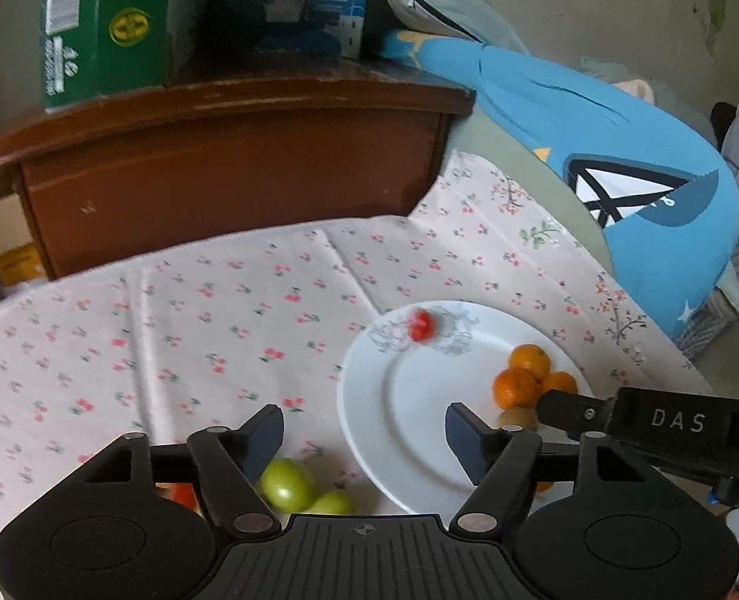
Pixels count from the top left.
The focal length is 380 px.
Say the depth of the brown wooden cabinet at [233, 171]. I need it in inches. It's 13 in away.
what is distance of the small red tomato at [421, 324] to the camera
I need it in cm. The depth is 31 cm.
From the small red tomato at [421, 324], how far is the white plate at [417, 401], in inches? ~3 in
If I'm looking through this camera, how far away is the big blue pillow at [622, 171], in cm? Approximately 25 cm.
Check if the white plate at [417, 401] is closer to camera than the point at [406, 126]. Yes.
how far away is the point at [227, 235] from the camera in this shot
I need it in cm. The depth is 38 cm.
